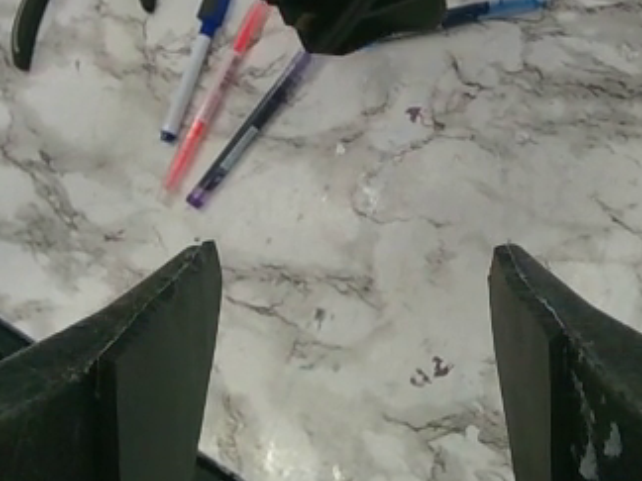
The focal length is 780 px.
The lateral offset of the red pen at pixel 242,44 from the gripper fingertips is 7.9cm left.
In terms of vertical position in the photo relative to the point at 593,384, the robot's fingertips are further up.
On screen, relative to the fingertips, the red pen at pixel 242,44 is higher.
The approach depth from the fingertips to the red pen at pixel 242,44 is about 28.5cm.
